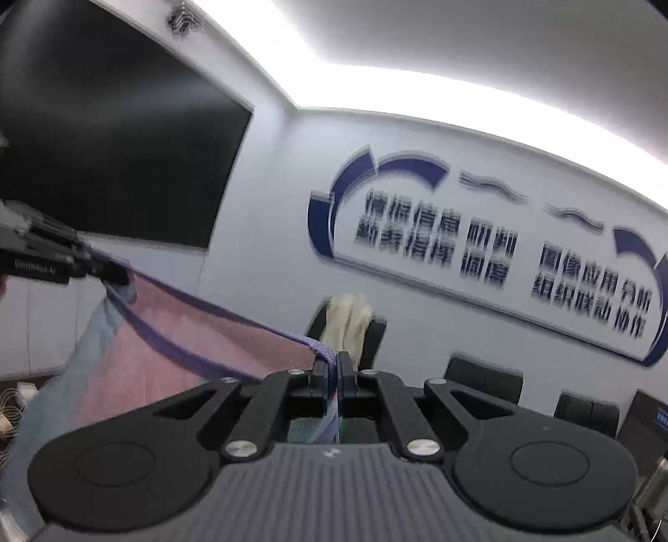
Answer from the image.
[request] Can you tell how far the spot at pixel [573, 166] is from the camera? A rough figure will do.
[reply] That's 2.11 meters.
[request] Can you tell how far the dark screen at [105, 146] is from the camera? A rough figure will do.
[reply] That's 1.45 meters.
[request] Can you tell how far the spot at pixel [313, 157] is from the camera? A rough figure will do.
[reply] That's 2.98 meters.
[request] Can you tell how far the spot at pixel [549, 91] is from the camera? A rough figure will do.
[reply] That's 1.80 meters.
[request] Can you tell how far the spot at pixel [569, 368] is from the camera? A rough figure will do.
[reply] That's 2.10 meters.
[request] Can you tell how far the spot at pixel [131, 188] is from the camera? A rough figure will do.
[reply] That's 1.75 meters.
